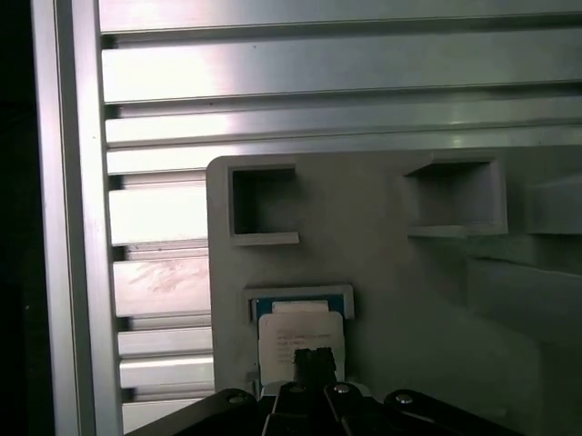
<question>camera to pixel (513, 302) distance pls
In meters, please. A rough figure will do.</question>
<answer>0.16</answer>
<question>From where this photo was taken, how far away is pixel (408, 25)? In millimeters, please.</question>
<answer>205</answer>
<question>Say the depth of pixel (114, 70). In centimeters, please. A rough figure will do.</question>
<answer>20</answer>
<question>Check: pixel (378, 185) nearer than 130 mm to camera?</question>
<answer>no</answer>
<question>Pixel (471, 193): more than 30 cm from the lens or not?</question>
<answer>no</answer>
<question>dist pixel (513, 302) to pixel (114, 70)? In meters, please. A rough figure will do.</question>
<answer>0.24</answer>
